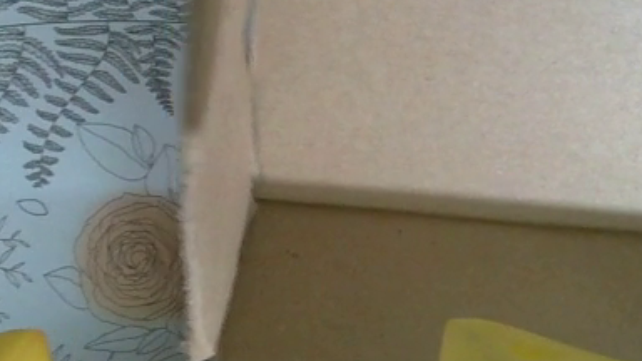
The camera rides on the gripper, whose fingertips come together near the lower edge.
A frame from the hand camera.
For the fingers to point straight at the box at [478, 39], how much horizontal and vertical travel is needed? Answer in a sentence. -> Pointing the fingers straight at the box at [478, 39] calls for a shift of 0.08 m right and 0.00 m up.
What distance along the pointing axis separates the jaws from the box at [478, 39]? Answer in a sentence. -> To be level with the box at [478, 39], the gripper must still advance 0.13 m.
